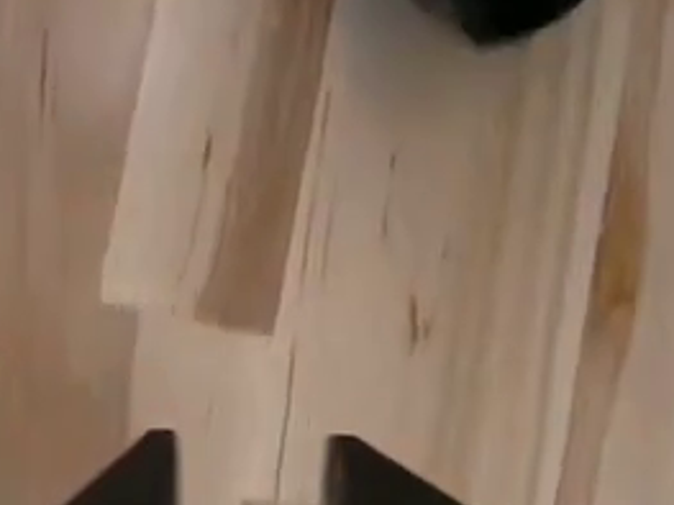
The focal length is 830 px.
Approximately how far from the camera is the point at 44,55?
0.190 meters

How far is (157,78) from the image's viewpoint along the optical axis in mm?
201

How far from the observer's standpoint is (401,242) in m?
0.223

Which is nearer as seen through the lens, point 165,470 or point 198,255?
point 165,470

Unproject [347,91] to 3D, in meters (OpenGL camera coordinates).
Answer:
(0.002, 0.041, -0.221)

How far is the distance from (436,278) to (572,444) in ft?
0.202

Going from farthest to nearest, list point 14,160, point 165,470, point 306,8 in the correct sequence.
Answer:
point 306,8 > point 14,160 > point 165,470

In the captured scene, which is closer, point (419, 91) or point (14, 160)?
point (14, 160)

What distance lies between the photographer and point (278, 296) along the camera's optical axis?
0.208 meters

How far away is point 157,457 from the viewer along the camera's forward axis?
9.2 cm

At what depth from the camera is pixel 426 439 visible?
221 mm

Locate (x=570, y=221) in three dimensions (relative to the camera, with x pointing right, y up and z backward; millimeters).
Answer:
(63, 8, -245)

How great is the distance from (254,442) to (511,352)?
2.99 inches

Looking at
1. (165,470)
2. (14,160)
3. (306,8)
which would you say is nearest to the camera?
(165,470)

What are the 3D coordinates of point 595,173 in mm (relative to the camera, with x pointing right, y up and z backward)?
(70, 21, -250)

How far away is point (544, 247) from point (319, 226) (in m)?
0.066

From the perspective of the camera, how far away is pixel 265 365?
205 mm

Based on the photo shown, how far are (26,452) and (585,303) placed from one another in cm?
15.6

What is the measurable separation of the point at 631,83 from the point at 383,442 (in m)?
0.126

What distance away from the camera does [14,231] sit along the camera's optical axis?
183 mm

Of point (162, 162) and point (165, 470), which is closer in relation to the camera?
point (165, 470)

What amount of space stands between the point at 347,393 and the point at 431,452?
0.029 meters

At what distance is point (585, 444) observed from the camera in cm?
24.1
